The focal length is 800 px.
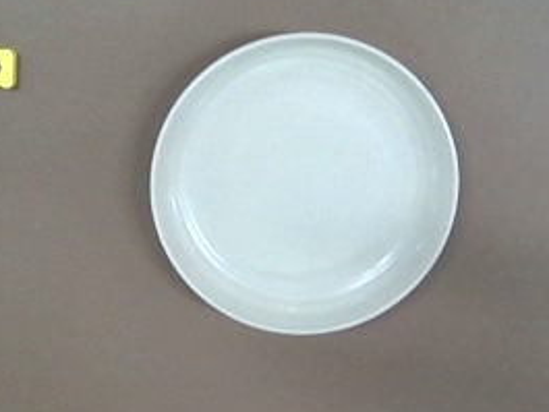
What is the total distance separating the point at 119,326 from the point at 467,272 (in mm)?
247

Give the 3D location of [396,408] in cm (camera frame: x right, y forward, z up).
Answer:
(9.0, 58.3, -14.9)

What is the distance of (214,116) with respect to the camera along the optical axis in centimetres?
52.0

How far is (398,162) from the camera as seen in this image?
53.1 cm

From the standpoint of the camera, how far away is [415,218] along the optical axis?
537 mm

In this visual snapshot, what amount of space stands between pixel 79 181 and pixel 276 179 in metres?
0.131

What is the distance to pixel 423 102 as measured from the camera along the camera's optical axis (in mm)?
508

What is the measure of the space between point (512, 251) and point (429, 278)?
0.199 feet

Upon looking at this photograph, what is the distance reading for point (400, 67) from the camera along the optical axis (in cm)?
49.9

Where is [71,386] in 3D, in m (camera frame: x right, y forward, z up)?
(-0.146, 0.572, -0.130)

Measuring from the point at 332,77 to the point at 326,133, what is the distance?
0.037 metres

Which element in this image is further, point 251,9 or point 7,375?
point 7,375

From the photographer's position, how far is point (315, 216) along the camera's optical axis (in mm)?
541

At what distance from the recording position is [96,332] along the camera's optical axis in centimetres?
56.3

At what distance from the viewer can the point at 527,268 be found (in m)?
0.559

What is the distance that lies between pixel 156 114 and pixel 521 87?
0.240 meters

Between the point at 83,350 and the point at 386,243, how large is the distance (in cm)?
22.6

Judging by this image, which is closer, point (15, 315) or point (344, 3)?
point (344, 3)

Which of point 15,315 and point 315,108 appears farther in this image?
point 15,315

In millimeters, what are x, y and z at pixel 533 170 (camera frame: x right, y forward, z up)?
(176, 542, 24)

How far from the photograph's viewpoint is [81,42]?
0.514 meters
